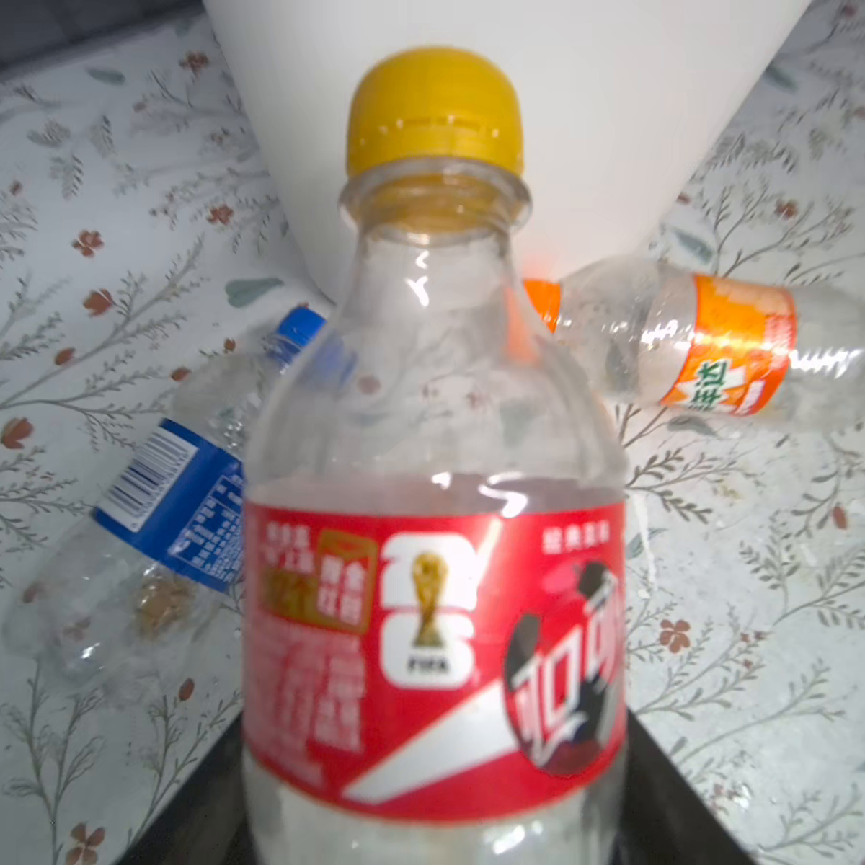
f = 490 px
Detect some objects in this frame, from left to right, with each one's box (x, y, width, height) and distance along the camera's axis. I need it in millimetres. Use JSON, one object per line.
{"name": "plastic bottle with blue label", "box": [4, 307, 320, 391], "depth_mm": 161}
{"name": "white bin", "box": [206, 0, 603, 301], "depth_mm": 155}

